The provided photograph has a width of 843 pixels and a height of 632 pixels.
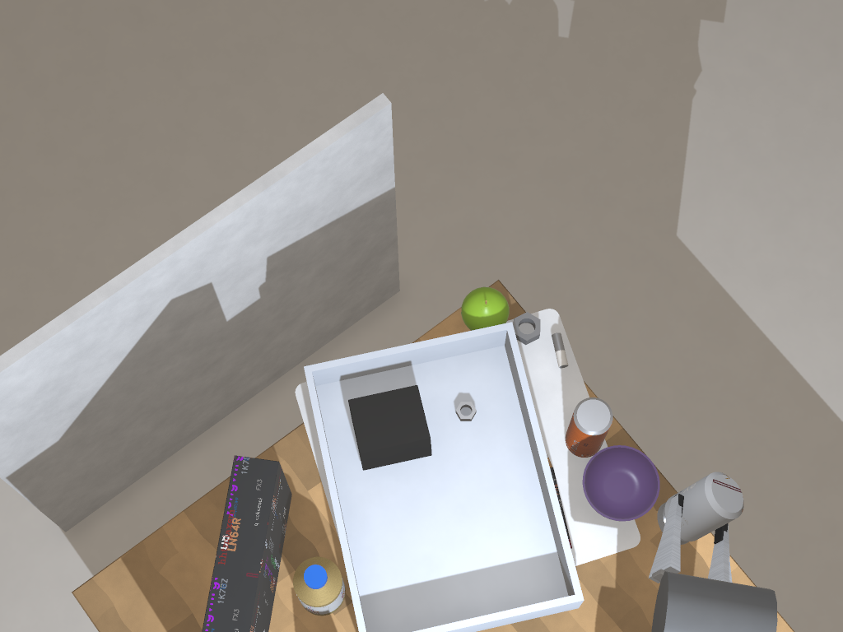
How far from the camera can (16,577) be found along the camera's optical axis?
2.725 m

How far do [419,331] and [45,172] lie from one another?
0.820 metres

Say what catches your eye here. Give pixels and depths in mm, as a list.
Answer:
- battery [560,350]: 2158 mm
- box [390,427]: 2062 mm

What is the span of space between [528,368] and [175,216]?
41.55 inches

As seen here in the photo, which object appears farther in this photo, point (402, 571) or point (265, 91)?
point (265, 91)

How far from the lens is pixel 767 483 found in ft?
9.116

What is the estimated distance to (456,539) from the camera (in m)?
2.080

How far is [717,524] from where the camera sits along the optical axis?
1.809m

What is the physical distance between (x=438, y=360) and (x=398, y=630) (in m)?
0.391

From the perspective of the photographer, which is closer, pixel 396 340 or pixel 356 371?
pixel 356 371

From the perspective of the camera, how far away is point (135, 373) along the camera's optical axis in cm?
234.6

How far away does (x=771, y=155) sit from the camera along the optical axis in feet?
9.834

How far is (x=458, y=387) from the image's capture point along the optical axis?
84.72 inches

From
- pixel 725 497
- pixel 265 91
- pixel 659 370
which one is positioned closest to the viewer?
pixel 725 497

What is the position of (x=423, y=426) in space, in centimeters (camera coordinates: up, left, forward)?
(-15.3, -0.3, 206.0)

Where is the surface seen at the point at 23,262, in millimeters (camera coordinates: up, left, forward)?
(106, 780, 2926)

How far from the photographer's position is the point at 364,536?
208.2 centimetres

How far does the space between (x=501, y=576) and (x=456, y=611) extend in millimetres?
79
